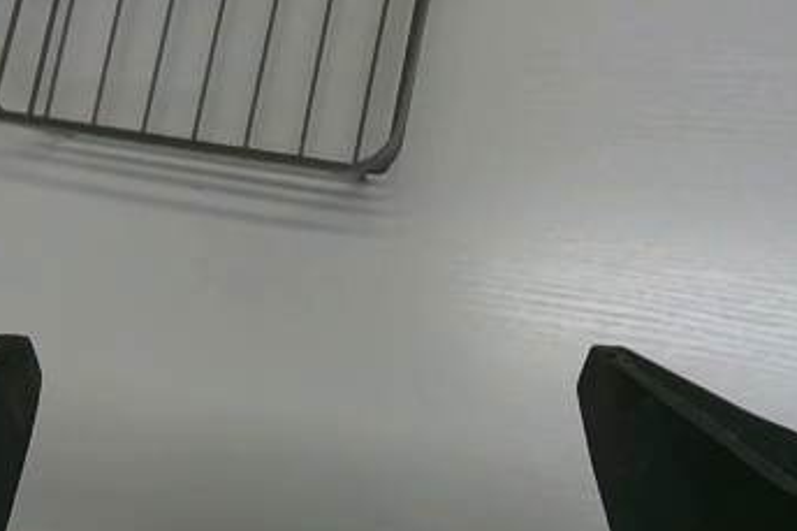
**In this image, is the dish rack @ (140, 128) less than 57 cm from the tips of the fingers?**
Yep.

